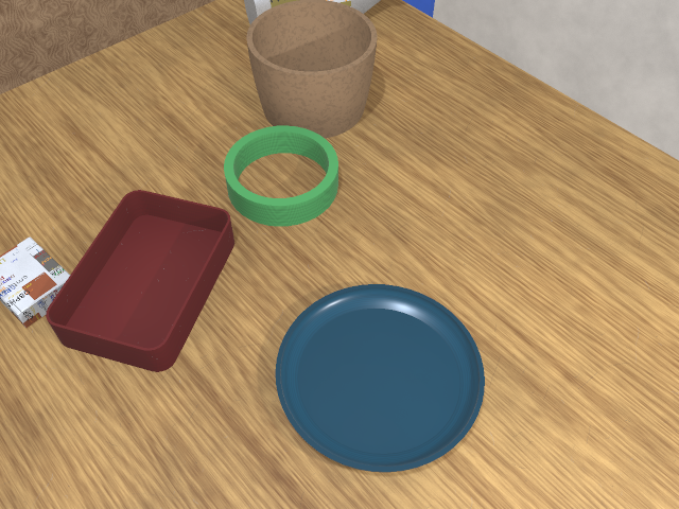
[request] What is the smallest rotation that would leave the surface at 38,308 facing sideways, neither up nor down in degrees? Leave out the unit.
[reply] 1
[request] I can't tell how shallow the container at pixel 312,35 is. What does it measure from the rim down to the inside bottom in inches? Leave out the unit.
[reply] 3
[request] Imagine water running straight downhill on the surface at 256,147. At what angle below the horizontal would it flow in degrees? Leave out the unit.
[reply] 90
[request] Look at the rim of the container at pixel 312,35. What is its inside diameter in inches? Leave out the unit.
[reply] 4
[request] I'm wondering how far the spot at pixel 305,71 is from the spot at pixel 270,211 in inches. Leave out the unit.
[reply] 5
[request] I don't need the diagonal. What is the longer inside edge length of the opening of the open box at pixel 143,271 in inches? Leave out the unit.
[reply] 5
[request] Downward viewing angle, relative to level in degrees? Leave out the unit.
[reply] 52
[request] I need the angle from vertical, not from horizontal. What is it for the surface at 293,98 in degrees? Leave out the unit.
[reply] 5
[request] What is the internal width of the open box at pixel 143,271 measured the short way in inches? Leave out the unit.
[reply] 3
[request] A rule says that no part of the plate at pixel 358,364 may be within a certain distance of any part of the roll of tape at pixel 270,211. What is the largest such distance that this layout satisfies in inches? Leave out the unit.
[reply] 3
